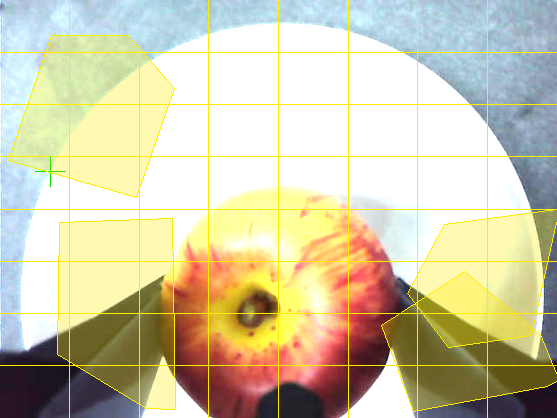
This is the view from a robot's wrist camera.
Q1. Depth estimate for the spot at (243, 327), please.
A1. 9.8 cm

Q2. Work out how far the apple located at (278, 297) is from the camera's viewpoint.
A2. 9.6 cm

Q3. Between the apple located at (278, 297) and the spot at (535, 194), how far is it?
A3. 12.6 cm

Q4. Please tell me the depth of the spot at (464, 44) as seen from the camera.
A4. 17.6 cm

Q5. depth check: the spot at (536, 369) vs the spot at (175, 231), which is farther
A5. The spot at (175, 231)

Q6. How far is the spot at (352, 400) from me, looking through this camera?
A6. 9.5 cm

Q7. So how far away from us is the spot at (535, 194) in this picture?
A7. 16.2 cm

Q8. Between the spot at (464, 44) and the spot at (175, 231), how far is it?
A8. 15.4 cm

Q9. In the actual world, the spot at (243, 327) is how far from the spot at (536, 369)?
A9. 6.2 cm

